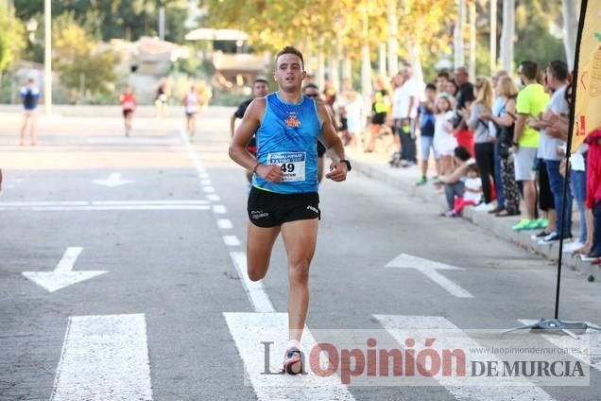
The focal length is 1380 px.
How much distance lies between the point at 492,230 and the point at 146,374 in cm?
1022

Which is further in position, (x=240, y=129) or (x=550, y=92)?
(x=550, y=92)

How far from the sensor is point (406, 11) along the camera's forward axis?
37.2m

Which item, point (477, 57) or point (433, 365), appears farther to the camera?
point (477, 57)

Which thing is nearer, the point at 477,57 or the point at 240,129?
the point at 240,129

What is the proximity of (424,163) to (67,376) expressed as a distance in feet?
54.8

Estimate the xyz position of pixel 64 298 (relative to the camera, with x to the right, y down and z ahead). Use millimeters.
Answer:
(-1947, 808, 11398)

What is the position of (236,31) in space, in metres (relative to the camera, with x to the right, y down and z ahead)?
(-3.69, -9.75, 79.75)

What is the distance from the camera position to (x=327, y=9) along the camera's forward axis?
166 ft

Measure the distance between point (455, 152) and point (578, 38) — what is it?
10405 millimetres

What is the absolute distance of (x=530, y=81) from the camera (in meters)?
16.3

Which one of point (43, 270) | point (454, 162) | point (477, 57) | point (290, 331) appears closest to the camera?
point (290, 331)

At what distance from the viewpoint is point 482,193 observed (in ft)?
65.1

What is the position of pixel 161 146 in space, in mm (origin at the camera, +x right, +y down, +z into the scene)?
(-3948, -1539, 39094)

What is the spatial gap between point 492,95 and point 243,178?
825cm

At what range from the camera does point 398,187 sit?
994 inches

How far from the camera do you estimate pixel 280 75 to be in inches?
339

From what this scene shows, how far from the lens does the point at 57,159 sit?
3178 centimetres

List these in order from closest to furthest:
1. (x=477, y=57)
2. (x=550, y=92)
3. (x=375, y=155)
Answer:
(x=550, y=92) → (x=375, y=155) → (x=477, y=57)

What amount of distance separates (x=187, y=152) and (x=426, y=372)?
27.7 m

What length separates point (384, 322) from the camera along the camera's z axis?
406 inches

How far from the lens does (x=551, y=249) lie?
1510 cm

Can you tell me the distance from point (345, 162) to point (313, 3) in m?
40.1
